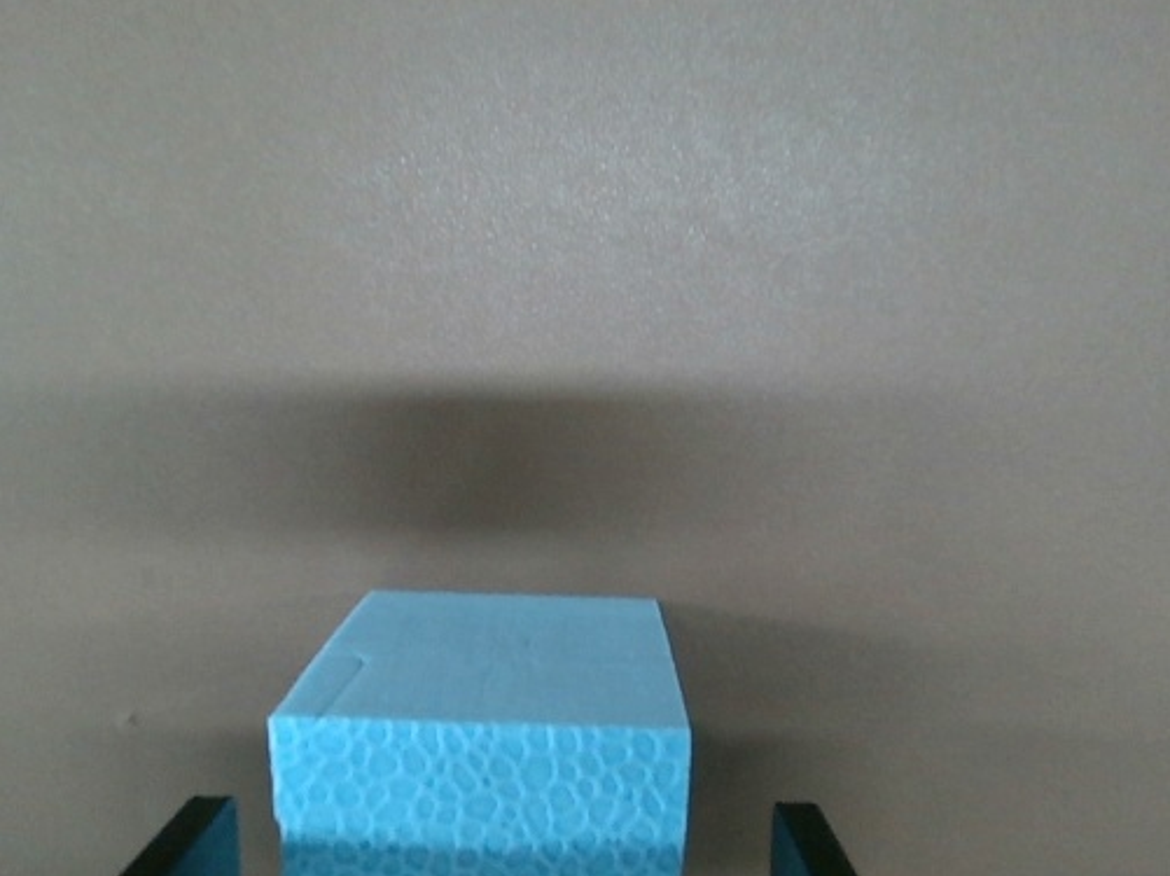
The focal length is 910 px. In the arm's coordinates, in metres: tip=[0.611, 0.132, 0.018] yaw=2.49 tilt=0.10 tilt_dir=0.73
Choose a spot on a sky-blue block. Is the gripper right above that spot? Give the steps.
Sky-blue block: at (482, 748)
Spot straight below the gripper: (508, 819)
Error right in the image ≈ -0.001 m
Error up in the image ≈ 0.028 m
Image right, in the arm's axes = (cos(yaw), sin(yaw)) = (cos(2.49), sin(2.49)) = (-0.795, 0.606)
Image up, in the arm's axes = (-sin(yaw), cos(yaw)) = (-0.606, -0.795)
Move = error right * image right + error up * image up = -0.001 * (-0.795, 0.606) + 0.028 * (-0.606, -0.795) = (-0.016, -0.023) m
New position = tip + move = (0.611, 0.132) + (-0.016, -0.023) = (0.595, 0.109) m
Length of the move = sqrt((-0.016)^2 + (-0.023)^2) = 0.028 m
Lined up (within 0.02 m)? 0.028 >= 0.02, so no
